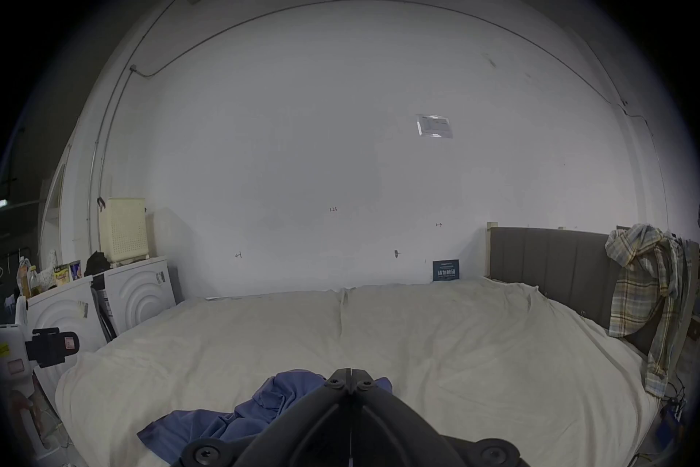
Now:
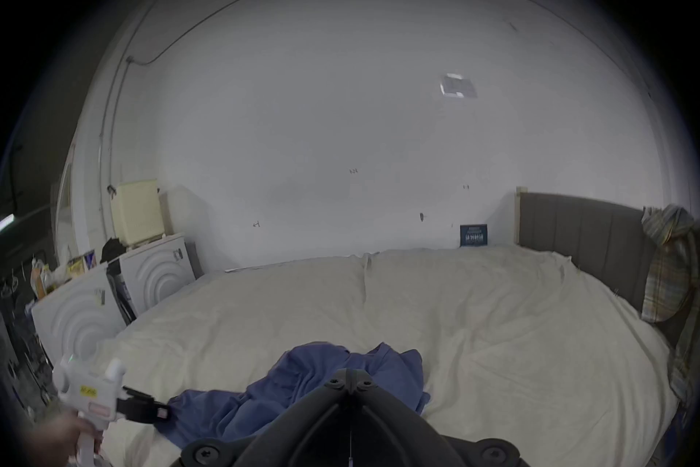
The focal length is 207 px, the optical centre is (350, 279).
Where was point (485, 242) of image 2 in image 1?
[457, 277]
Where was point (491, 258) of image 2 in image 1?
[461, 292]
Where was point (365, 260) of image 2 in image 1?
[342, 295]
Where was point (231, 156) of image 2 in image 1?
[218, 185]
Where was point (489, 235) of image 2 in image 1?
[461, 270]
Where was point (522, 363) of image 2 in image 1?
[486, 385]
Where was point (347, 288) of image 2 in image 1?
[325, 322]
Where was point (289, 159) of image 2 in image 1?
[274, 194]
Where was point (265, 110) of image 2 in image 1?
[255, 143]
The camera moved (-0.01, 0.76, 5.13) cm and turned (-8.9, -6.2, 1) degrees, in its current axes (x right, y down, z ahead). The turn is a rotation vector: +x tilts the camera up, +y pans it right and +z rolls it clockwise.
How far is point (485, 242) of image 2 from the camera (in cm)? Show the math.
In image 1: (457, 277)
Lens distortion: too large to triangulate
Estimated depth ≈ 102.8 cm
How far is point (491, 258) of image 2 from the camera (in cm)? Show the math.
In image 1: (461, 292)
Lens distortion: too large to triangulate
Estimated depth ≈ 75.7 cm
